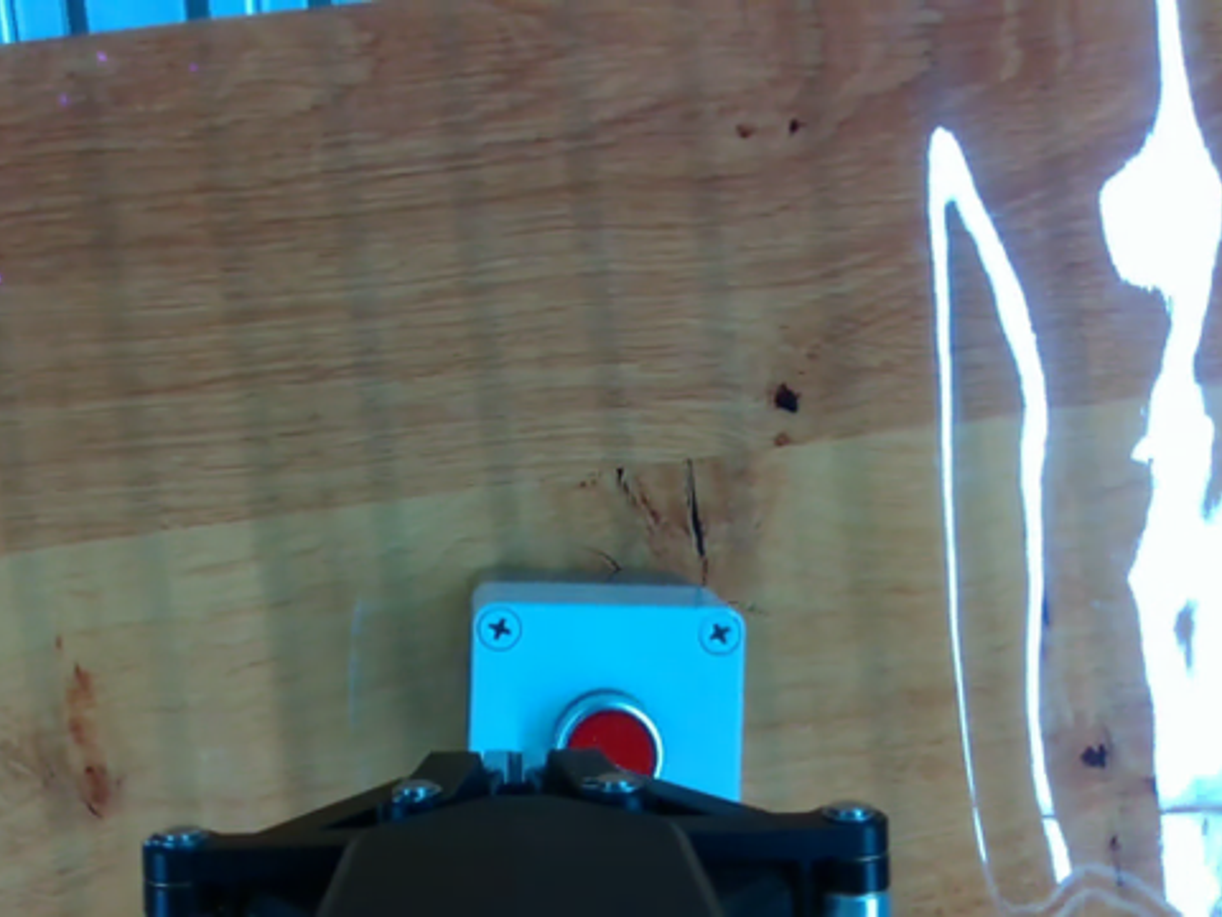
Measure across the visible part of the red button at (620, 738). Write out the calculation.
Real size ≈ 2.1 cm
Endpoints: (579, 723), (655, 752)
Size in the image = √((655 - 579)² + (752 - 723)²) = 81 px
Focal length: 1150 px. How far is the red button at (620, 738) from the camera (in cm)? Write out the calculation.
Distance = focal length · real size / size in the image = 1150 · 2.1 / 81 = 29.8 cm
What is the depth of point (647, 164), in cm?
39.0
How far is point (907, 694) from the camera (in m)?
0.402
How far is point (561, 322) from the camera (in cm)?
39.1
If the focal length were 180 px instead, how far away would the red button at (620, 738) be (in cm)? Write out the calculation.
Distance = focal length · real size / size in the image = 180 · 2.1 / 81 = 4.7 cm
